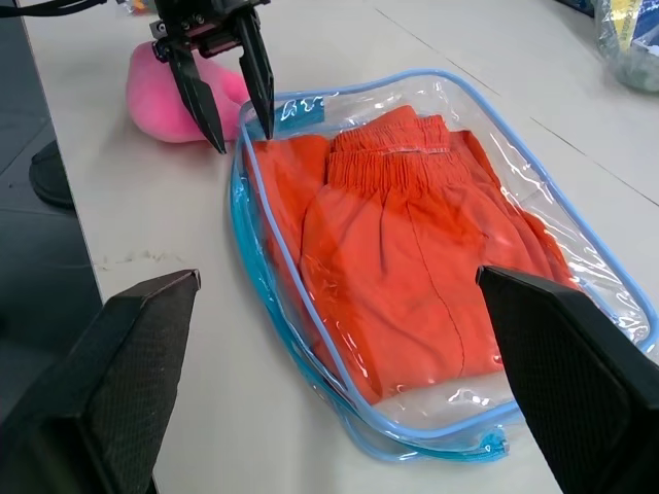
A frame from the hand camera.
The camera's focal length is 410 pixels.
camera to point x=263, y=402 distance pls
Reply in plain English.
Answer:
Along the camera's viewing axis, point x=263, y=402 is 21.0 cm out.
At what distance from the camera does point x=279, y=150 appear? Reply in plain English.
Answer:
Relative to the camera, point x=279, y=150 sits at a depth of 28.1 cm.
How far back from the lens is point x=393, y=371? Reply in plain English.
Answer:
Looking through the camera, point x=393, y=371 is about 20.3 cm away.
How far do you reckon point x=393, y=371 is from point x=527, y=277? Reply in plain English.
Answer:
distance from point x=393, y=371 to point x=527, y=277 is roughly 12.8 cm
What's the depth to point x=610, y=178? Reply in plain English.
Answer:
Point x=610, y=178 appears at a camera distance of 34.2 cm.
